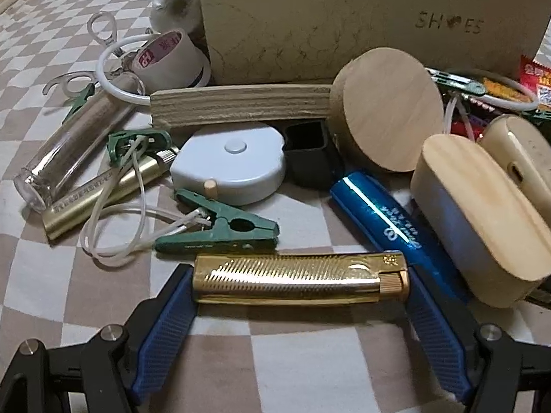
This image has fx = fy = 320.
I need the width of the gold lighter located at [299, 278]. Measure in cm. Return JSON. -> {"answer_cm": 2}
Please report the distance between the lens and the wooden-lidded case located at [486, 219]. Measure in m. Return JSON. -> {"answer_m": 0.11}
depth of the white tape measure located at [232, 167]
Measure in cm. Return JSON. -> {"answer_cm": 14}
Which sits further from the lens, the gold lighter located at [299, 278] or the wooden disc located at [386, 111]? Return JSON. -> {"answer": "wooden disc"}
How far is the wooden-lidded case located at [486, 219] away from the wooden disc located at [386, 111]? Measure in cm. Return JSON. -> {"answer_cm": 7}
